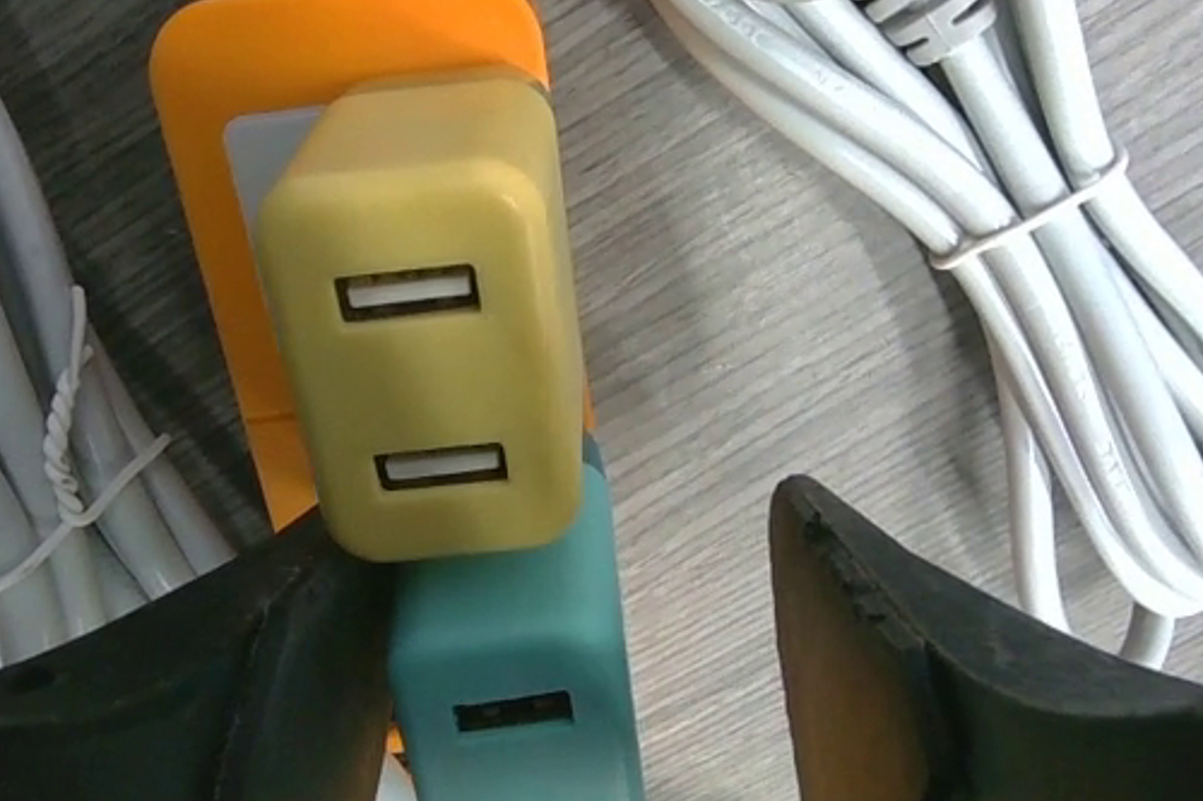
Question: Relative to the yellow plug at pixel <410, 220>, is the camera's pointing error a leftward one?
Answer: no

Question: Once the photo is flipped left to right, which side of the frame holds the yellow plug at pixel <410, 220>, left or right?
Answer: right

